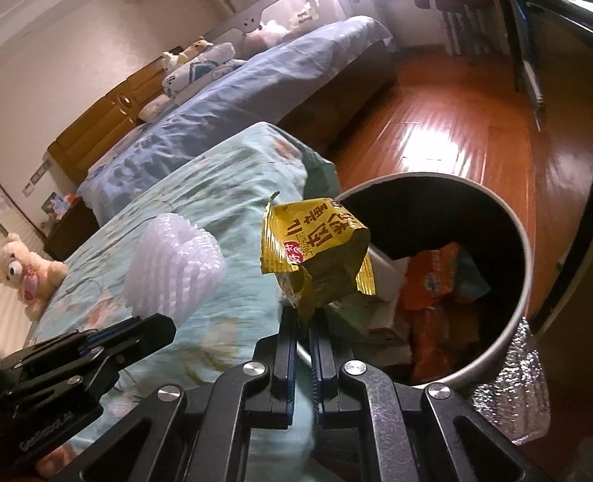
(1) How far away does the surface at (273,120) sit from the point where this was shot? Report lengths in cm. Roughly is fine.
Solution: 88cm
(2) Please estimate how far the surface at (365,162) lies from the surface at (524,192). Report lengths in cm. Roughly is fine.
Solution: 63cm
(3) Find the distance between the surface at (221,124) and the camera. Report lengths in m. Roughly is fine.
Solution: 0.75m
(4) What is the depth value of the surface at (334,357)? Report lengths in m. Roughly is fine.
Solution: 0.09m
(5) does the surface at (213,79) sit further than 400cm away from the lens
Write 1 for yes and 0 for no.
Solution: 0
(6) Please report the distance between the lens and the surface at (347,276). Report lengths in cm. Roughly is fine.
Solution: 11cm
